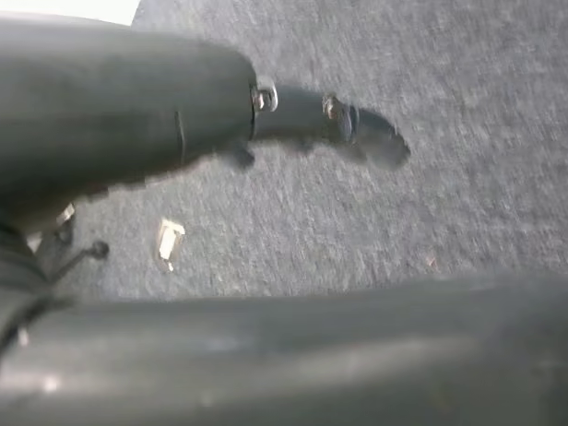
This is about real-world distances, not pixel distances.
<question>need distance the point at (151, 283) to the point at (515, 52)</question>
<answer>788 mm</answer>
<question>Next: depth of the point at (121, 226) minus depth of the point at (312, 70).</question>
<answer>219 mm</answer>
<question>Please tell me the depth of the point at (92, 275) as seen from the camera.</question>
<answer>996 mm</answer>
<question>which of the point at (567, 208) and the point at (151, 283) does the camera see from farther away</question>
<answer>The point at (151, 283)</answer>
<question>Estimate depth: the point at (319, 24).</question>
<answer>776 mm</answer>
